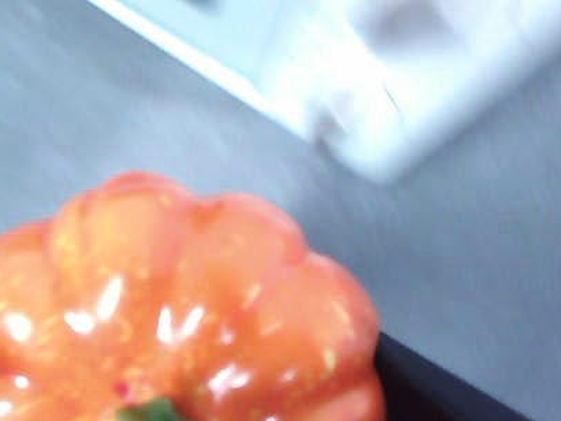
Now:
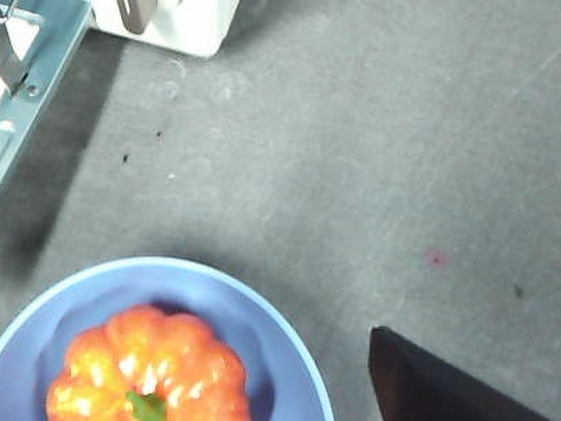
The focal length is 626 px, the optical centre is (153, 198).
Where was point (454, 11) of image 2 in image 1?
out of view
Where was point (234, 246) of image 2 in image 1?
hidden
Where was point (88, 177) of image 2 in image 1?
hidden
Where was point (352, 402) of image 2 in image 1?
out of view
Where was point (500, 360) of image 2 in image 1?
out of view
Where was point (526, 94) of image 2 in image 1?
out of view
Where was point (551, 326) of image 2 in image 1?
out of view
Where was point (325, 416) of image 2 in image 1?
out of view
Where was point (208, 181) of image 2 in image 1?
hidden
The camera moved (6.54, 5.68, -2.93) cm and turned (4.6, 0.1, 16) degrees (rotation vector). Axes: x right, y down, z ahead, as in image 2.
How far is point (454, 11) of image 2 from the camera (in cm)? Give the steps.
Same point in image 1: out of view, so can't triangulate
Estimated depth: about 34.0 cm
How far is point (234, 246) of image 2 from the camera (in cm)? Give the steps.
Same point in image 1: hidden, so can't triangulate
Estimated depth: about 30.5 cm
